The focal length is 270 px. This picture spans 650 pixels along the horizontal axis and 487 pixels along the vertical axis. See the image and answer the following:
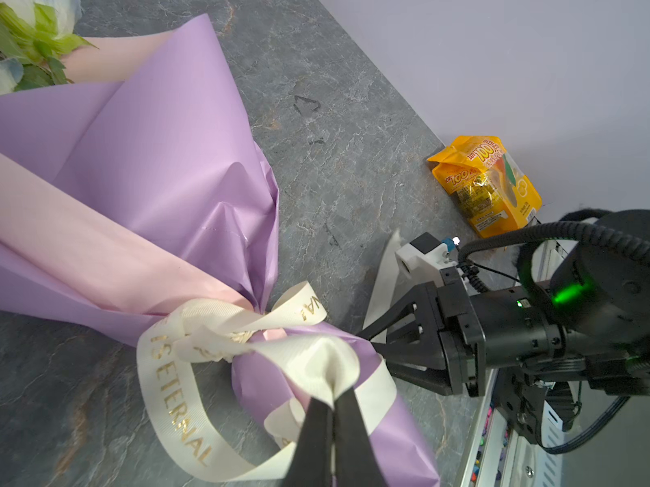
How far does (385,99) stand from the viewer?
1.651ft

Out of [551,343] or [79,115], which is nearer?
[79,115]

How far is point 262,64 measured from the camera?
0.389 meters

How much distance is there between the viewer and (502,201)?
411mm

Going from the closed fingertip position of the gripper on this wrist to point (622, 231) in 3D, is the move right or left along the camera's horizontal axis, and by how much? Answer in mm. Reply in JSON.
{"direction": "right", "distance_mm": 160}

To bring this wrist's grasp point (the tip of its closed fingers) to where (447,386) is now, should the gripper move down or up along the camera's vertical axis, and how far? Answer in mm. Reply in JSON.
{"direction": "down", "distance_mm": 60}

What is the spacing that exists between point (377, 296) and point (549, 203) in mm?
461

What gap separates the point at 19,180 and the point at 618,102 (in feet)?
2.244

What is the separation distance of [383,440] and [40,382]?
22.3 cm

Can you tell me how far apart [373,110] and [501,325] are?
1.256 feet

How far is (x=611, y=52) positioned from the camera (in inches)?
15.63

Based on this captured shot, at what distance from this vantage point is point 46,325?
7.35 inches

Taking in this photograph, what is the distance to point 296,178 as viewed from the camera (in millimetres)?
332

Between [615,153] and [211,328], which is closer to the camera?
[211,328]

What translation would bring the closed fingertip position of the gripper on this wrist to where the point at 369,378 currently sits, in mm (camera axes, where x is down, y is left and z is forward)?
(43, -33, 107)

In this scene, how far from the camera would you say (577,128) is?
458 mm

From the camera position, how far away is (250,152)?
0.202 m

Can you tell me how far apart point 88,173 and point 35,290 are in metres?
0.068

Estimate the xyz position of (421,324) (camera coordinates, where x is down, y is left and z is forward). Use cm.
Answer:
(6.1, -7.9, 22.4)

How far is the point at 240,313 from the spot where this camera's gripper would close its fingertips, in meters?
0.092

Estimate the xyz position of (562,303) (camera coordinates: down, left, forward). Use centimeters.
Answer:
(3.7, -15.7, 18.1)

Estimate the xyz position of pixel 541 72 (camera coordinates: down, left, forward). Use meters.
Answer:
(-0.264, -0.357, 0.445)

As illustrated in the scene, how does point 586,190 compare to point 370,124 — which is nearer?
point 370,124

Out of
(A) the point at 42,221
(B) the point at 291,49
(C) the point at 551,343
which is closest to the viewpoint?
(A) the point at 42,221

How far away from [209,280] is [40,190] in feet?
0.282

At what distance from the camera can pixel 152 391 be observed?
0.477ft

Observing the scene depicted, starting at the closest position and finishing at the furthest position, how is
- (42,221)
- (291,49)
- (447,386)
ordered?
(42,221) < (447,386) < (291,49)
